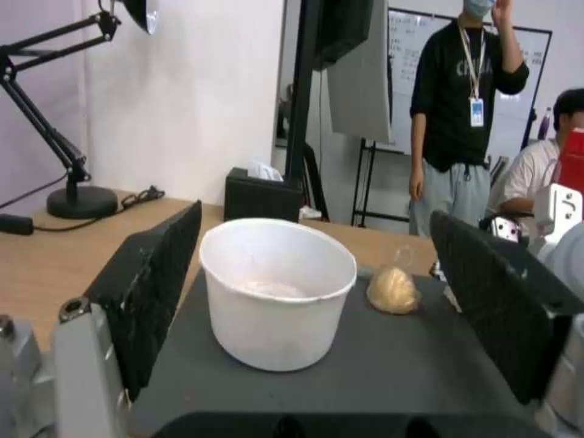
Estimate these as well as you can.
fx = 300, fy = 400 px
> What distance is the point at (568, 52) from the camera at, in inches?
Around 109.9 inches
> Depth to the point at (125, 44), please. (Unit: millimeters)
Around 807 millimeters
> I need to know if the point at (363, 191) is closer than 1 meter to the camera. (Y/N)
N
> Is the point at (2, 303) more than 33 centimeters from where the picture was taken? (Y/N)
Y
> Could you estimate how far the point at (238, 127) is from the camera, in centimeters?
Around 85.7 centimeters
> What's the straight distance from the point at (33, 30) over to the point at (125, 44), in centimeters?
Around 23.9 centimeters
